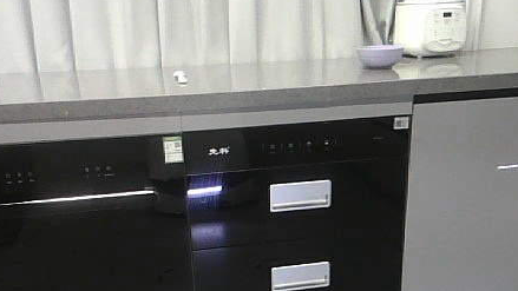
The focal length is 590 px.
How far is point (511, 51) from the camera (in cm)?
200.8
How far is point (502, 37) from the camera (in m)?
2.14
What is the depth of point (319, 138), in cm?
148.5
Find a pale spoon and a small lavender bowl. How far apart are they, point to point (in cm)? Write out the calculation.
Pale spoon: pixel (179, 77), depth ≈ 160.5 cm
Small lavender bowl: pixel (380, 54), depth ≈ 162.9 cm
Difference across the image ≈ 55.4 cm
Depth difference = 162.9 - 160.5 = 2.4 cm
Total distance = √(difference across the image² + depth difference²) = √(55.4² + 2.4²) = 55.5 cm
